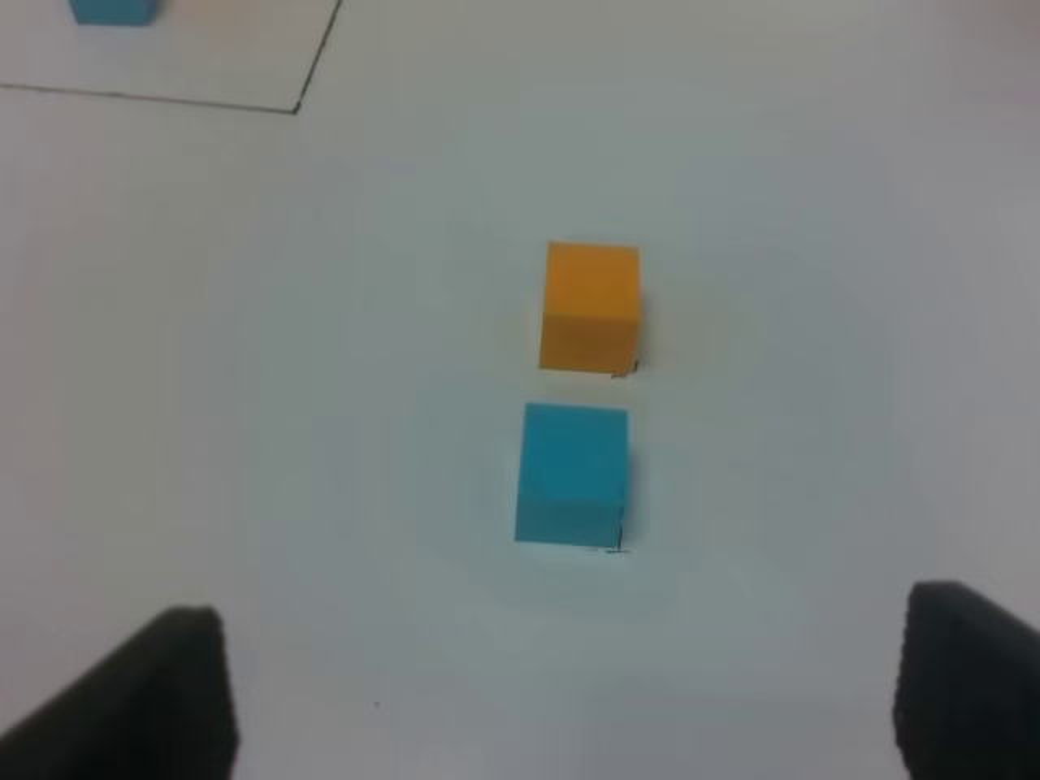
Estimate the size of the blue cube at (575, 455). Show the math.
True span ≈ 5.4 cm
Edges: (568, 543), (580, 407)
Apparent span = √((580 − 568)² + (543 − 407)²) = 137 px
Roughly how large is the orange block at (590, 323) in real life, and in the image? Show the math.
True span ≈ 5.5 cm
Edges: (587, 371), (596, 246)
Apparent span = √((596 − 587)² + (371 − 246)²) = 125 px
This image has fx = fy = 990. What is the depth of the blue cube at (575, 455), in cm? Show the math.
Distance from the camera = focal length × true span ÷ apparent span = 990 × 5.4 ÷ 137 = 39.0 cm
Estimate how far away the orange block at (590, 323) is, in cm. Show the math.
Distance from the camera = focal length × true span ÷ apparent span = 990 × 5.5 ÷ 125 = 43.6 cm
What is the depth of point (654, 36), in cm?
57.4
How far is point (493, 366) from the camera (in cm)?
44.2
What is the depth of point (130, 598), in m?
0.38
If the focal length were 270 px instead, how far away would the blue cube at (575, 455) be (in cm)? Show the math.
Distance from the camera = focal length × true span ÷ apparent span = 270 × 5.4 ÷ 137 = 10.6 cm
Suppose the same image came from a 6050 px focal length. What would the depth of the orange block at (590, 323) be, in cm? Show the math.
Distance from the camera = focal length × true span ÷ apparent span = 6050 × 5.5 ÷ 125 = 266.2 cm
